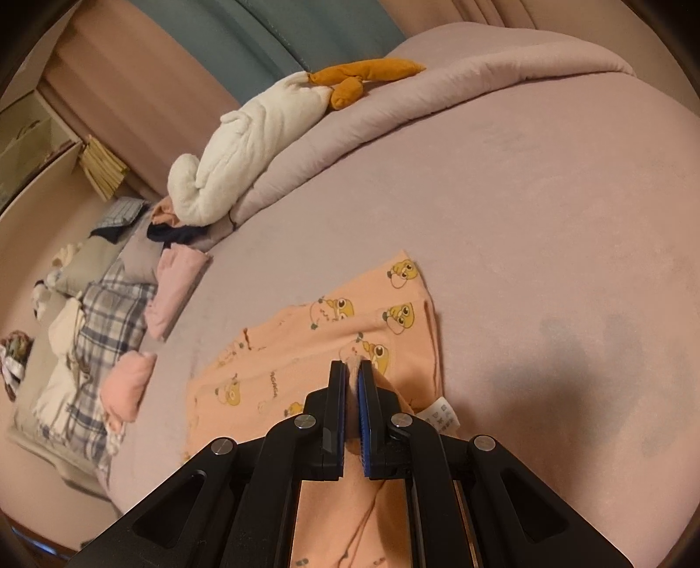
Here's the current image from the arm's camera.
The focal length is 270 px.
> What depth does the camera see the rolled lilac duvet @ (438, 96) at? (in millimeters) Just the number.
375
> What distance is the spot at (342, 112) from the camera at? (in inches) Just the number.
19.3
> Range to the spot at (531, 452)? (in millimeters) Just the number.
113
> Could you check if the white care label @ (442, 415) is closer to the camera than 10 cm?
no
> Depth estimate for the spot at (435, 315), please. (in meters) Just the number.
0.206
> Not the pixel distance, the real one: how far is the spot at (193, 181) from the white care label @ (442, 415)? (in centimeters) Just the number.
71.1
